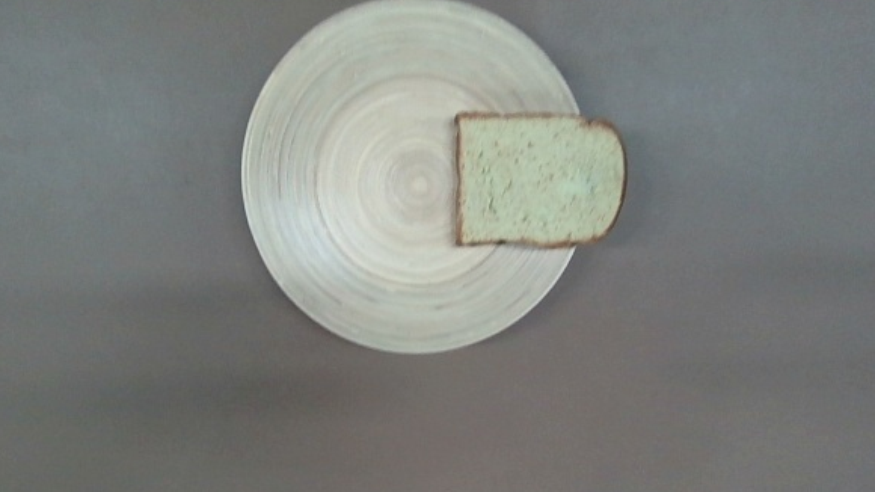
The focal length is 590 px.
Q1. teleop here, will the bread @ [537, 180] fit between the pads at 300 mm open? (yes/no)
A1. Yes.

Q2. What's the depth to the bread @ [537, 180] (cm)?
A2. Roughly 49.2 cm.

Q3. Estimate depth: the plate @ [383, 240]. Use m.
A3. The depth is 0.545 m.

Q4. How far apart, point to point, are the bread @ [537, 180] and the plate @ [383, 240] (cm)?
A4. approx 15.0 cm

